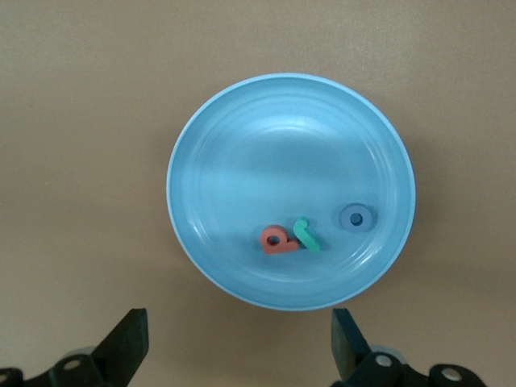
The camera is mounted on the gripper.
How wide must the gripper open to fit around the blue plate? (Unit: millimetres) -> 196
